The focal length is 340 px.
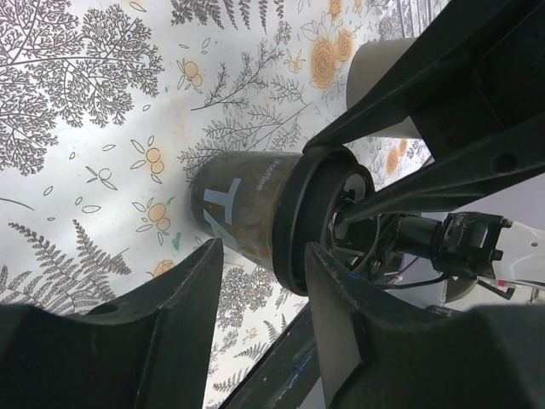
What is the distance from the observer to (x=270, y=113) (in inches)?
10.94

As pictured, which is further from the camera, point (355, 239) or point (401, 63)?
point (355, 239)

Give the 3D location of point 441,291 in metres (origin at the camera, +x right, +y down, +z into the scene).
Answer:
(0.463, 0.222, 0.873)

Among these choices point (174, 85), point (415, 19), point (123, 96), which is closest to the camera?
point (123, 96)

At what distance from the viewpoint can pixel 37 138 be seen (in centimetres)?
16.1

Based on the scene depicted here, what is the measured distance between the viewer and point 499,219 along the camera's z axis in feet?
1.44

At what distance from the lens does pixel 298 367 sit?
39.6cm

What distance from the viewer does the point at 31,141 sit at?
159 mm

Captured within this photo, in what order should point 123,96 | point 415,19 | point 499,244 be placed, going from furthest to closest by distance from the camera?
point 415,19, point 499,244, point 123,96

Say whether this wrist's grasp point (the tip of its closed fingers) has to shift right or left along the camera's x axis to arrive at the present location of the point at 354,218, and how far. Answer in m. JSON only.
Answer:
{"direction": "right", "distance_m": 0.048}

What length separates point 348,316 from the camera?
6.9cm

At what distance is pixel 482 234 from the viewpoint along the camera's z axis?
43.3cm

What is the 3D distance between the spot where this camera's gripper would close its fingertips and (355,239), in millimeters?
76

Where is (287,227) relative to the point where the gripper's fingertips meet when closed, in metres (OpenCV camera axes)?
(0.012, -0.009, 0.010)

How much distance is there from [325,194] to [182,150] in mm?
109

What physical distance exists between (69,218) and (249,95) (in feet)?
0.50

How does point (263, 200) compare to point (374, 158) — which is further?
point (374, 158)

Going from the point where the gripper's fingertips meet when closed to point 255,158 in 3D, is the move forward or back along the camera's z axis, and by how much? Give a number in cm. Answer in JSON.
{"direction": "forward", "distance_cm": 5.0}

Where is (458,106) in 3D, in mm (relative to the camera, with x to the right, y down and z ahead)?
(105, -55, 180)

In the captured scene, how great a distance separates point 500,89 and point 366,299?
0.461 ft

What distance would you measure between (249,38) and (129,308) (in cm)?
22.8

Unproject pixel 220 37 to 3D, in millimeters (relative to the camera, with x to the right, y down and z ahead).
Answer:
(-31, -117, 228)

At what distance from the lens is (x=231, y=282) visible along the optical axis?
0.28 meters

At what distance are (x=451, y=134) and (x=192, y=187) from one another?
0.17 m

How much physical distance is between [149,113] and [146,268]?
99 millimetres

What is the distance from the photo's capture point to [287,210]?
15.9 centimetres

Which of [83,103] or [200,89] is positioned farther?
[200,89]
